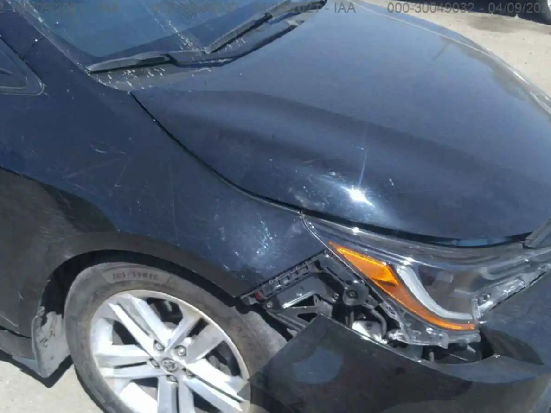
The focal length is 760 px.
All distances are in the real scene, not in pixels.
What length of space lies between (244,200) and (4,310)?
965 mm

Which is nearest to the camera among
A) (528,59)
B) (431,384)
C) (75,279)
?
(431,384)

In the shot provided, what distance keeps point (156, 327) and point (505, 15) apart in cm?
686

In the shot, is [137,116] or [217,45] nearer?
[137,116]

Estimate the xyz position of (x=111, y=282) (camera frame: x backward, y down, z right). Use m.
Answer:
(-2.25, 0.23, -0.49)

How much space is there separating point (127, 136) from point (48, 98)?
27 centimetres

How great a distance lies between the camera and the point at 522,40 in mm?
7159

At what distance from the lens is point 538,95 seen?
118 inches

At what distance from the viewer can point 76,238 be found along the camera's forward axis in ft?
7.12

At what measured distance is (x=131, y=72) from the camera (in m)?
2.29

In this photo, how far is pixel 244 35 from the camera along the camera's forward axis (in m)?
2.73

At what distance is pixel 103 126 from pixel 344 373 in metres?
0.95

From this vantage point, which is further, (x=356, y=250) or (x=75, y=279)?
(x=75, y=279)

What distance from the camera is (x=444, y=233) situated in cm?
204

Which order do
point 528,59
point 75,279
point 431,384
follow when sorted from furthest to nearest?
1. point 528,59
2. point 75,279
3. point 431,384

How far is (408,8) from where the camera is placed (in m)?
8.13

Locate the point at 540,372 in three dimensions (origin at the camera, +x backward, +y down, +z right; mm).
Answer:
(-1962, 433, 689)

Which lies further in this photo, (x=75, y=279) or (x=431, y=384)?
(x=75, y=279)

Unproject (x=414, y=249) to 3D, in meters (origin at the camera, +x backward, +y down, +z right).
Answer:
(-2.01, 0.12, 0.37)

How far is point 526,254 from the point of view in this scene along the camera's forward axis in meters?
2.17

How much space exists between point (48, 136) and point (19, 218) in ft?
0.88

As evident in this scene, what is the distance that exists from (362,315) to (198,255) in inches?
18.5

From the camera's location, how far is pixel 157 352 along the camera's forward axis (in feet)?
7.72
